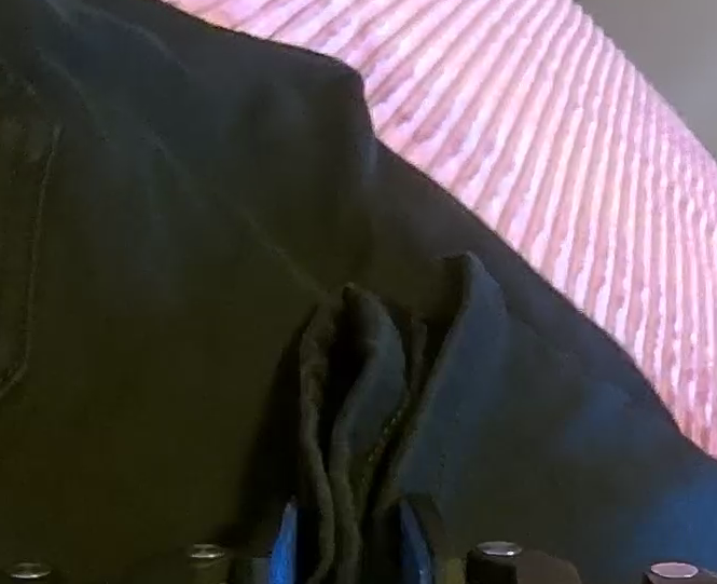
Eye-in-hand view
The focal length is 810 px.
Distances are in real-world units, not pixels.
**How much is the distance from point (478,443) to point (667,198)? Roughly is fine.**
33 centimetres

**How much is the distance from point (637,13) to point (547,371)? Roughly is fine.**
200 centimetres

**How much is the distance from point (90,208) to point (263,457)? Roughly is fine.**
7 centimetres

**I need to know which of point (478,443) and point (263,457) is farther from the camera.**
point (478,443)

**Of point (667,198) and point (90,208), which sits deeper in the scene?**
point (667,198)

**What distance is point (82,331) from the camera at? Roughly is fine.**
16 centimetres

**How far away does point (637,13) sit from the point where this was shot? Roughly is fine.**
197 centimetres

